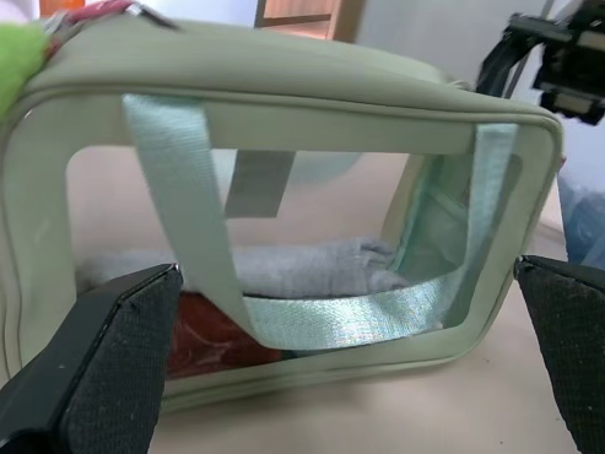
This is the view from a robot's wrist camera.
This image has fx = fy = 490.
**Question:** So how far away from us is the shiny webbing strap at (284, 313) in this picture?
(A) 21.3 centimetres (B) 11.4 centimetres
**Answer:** (A) 21.3 centimetres

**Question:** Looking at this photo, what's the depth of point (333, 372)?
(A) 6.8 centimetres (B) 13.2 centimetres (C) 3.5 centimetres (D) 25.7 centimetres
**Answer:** (D) 25.7 centimetres

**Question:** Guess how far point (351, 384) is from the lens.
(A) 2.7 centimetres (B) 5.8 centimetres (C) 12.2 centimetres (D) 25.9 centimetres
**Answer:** (D) 25.9 centimetres

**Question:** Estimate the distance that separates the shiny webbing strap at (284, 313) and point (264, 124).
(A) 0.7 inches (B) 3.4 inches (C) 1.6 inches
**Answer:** (B) 3.4 inches

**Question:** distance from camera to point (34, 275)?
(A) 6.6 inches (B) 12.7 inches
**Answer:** (A) 6.6 inches

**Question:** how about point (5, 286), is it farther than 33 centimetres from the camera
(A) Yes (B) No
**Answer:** (B) No

